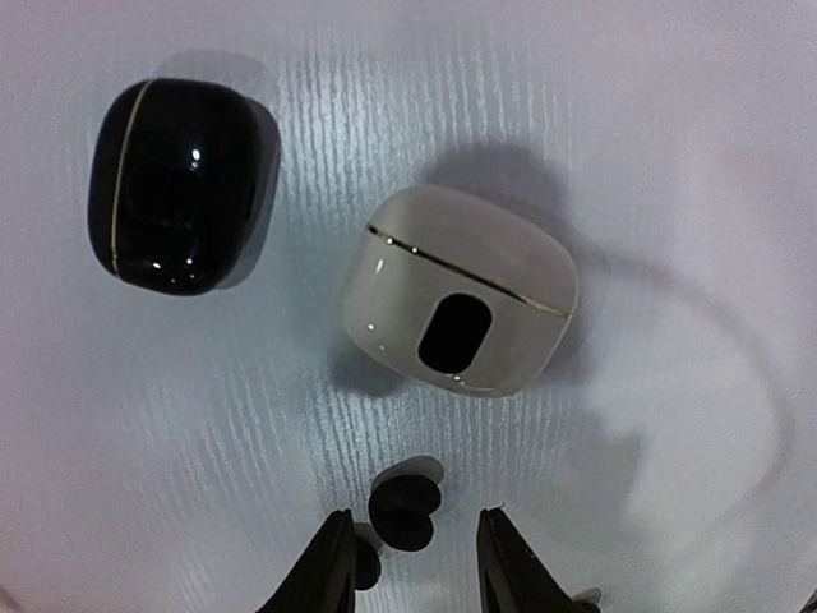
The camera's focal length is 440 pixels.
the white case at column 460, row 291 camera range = 9.1 centimetres
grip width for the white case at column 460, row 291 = 5.2 centimetres
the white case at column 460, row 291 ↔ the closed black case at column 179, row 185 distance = 6.7 centimetres
